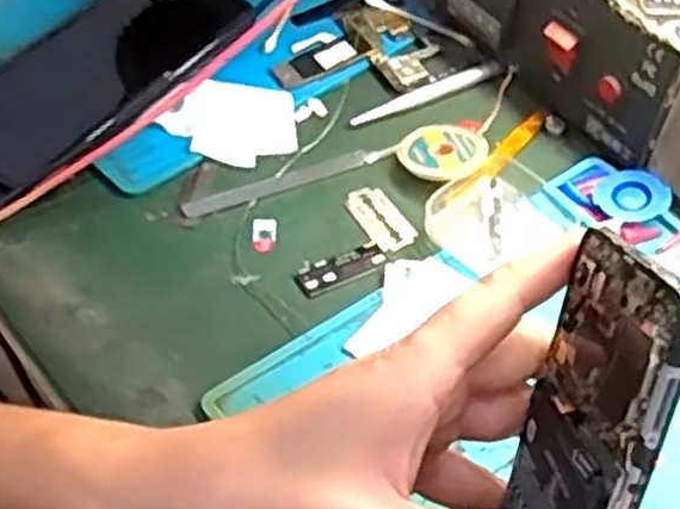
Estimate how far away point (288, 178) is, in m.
0.453
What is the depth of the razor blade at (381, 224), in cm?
44.4
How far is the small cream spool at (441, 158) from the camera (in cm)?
46.4
